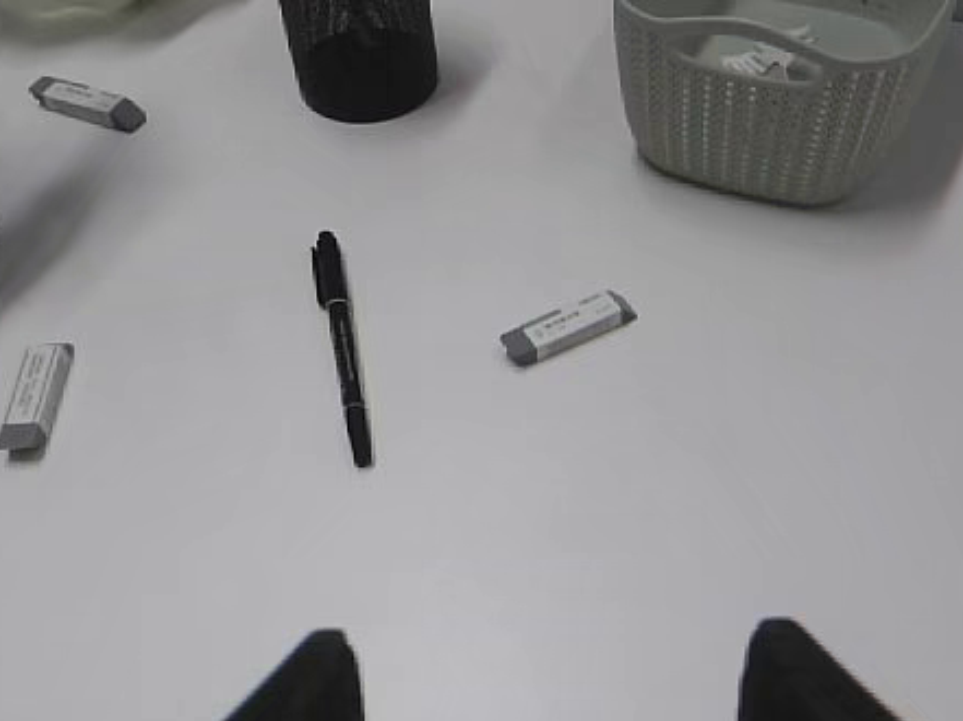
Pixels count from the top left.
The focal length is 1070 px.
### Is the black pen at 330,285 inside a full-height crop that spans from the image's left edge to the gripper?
yes

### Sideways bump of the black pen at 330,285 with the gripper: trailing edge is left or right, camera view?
right

